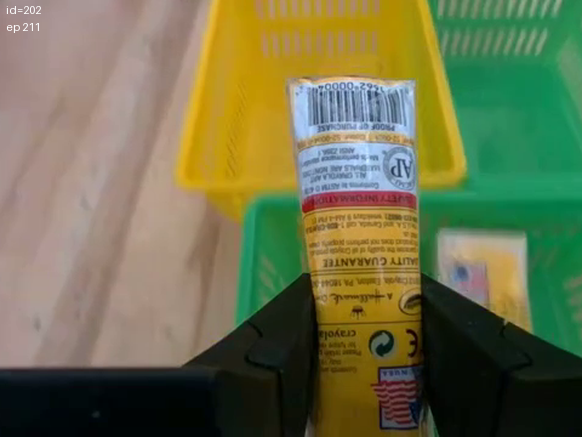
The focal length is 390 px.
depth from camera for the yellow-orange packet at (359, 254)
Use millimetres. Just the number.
85
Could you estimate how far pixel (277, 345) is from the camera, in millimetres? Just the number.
65
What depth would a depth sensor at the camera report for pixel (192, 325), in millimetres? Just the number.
184
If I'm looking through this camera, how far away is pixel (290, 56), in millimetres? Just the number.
258
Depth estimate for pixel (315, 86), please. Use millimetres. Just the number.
90
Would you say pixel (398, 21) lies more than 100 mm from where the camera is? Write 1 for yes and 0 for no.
1
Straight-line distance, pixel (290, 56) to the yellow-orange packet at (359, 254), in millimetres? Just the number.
208
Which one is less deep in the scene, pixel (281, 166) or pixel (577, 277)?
pixel (577, 277)
